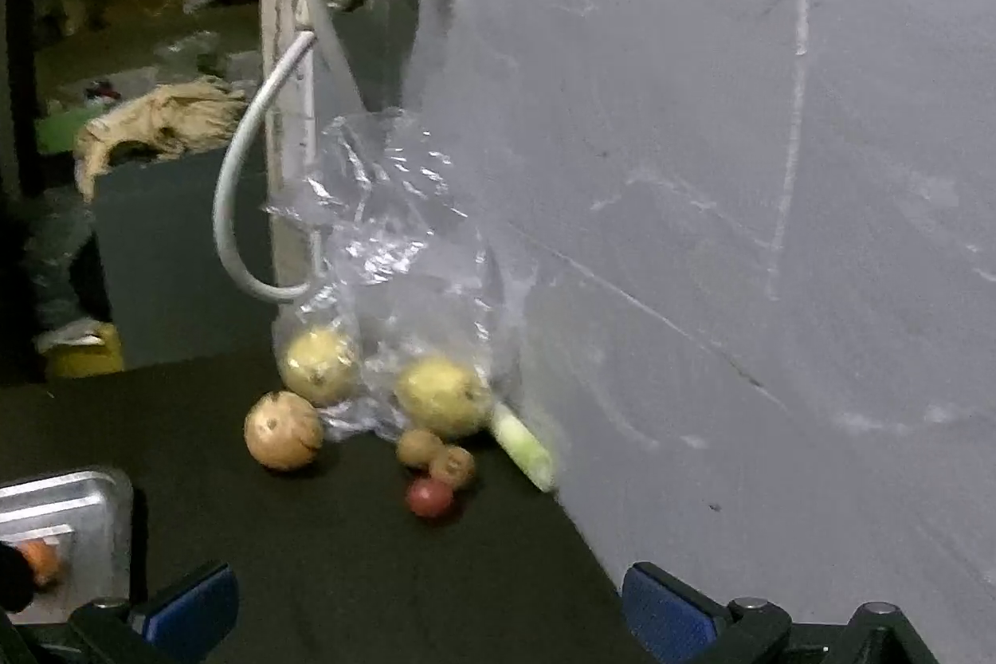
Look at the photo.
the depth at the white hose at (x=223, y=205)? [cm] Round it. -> That's 56 centimeters.
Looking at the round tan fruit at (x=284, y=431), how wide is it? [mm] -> roughly 50 millimeters
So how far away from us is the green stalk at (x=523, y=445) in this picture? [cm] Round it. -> 37 centimeters.
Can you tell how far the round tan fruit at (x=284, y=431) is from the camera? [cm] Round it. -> I'd say 36 centimeters.
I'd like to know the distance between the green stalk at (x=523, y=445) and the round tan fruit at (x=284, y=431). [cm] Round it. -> Close to 15 centimeters.
